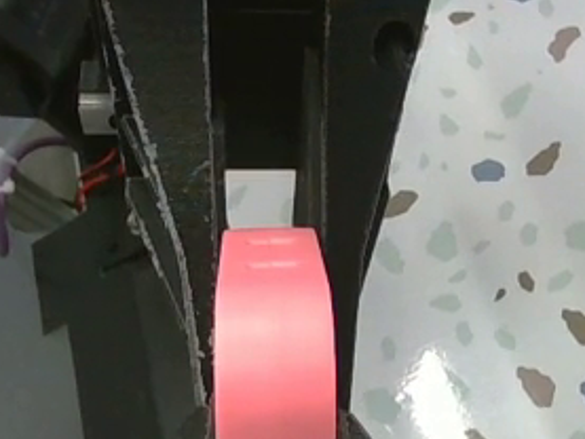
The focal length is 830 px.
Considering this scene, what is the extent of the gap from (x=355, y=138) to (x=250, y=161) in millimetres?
60

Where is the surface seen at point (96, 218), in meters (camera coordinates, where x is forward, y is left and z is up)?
(0.494, 0.116, 0.000)

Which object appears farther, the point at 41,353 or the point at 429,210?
the point at 41,353

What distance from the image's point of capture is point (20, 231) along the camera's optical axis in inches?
20.68

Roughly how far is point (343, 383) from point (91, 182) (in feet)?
1.206

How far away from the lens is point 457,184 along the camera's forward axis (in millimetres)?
400

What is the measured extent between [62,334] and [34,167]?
129mm

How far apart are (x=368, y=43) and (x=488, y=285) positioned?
24.0cm

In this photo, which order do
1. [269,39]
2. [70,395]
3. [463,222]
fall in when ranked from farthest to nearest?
1. [70,395]
2. [463,222]
3. [269,39]

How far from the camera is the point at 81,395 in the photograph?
445 millimetres

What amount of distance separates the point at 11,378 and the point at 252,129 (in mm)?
334

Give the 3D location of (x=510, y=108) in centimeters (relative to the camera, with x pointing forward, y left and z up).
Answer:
(40.5, -10.3, 5.2)

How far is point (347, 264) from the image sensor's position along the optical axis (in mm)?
156

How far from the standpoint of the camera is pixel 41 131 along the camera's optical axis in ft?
1.833

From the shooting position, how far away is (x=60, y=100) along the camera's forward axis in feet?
1.451

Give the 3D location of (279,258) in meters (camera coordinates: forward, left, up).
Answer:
(0.129, 0.002, -0.006)

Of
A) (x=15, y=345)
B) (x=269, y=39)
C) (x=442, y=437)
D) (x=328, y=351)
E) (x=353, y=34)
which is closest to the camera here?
(x=328, y=351)

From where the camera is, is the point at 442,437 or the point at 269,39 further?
the point at 442,437

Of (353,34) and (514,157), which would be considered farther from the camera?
(514,157)

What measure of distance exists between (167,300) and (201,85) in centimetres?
31.0

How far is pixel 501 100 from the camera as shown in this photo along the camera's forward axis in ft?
1.343

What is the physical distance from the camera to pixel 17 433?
1.489ft

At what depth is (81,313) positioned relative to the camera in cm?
47.0
